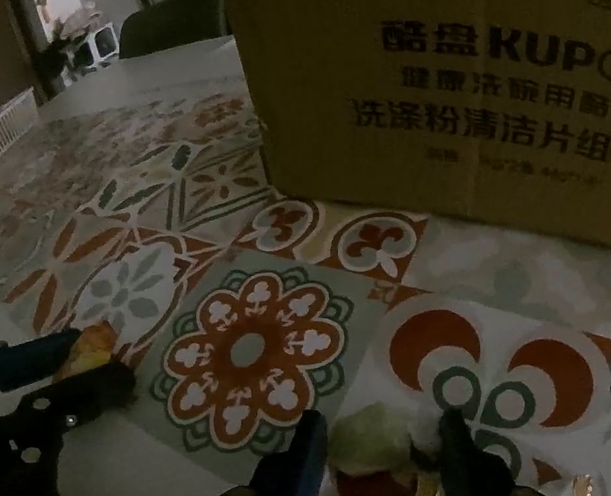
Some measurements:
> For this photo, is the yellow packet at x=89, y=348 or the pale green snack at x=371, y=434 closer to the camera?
pale green snack
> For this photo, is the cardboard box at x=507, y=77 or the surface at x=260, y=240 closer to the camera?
cardboard box at x=507, y=77
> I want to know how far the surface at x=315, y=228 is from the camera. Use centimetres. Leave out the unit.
19.8
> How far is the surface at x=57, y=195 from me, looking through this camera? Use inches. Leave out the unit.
13.2
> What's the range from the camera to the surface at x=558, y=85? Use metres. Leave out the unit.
0.112
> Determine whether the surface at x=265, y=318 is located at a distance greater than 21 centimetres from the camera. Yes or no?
No.
